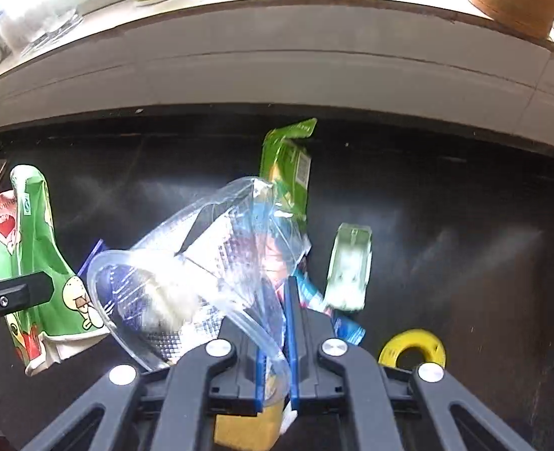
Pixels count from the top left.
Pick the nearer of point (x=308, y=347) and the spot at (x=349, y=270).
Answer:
Point (x=308, y=347)
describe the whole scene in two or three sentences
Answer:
A black gripper with blue inner pads is at a clear plastic container above a pile of mixed packaging on a dark, shiny surface. A green printed bag lies at the left, and a pale green translucent piece and a yellow ring are to the right. A light-coloured curved rim runs across the top.
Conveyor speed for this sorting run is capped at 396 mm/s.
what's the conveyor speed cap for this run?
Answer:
396 mm/s
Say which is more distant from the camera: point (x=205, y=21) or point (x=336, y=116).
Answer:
Point (x=336, y=116)
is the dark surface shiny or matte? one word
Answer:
Shiny
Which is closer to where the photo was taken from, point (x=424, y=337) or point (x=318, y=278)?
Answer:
Point (x=424, y=337)
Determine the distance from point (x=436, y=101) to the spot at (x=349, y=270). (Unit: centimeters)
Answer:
20.8 cm
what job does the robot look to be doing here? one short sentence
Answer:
It seems to be picking up litter or mixed waste items from a dark surface.
